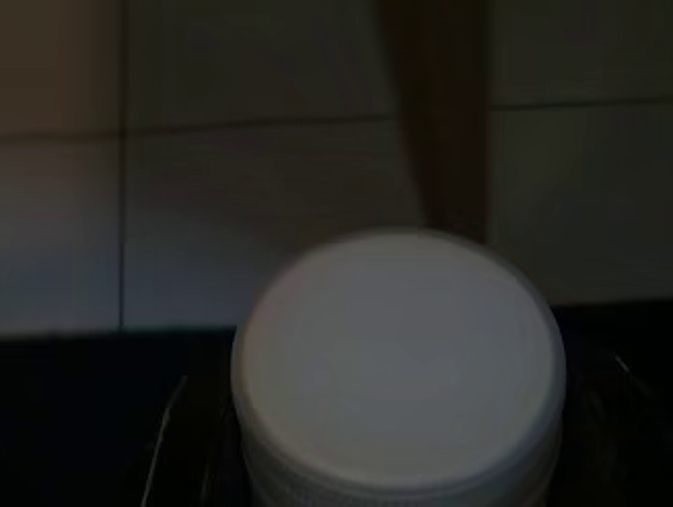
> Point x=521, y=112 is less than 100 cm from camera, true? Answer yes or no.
yes
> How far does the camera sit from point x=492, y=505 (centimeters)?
8 cm
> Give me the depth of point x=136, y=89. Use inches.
29 in
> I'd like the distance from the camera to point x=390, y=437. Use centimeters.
8 cm
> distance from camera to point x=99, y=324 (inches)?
27 in
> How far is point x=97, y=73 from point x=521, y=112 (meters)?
0.38 m
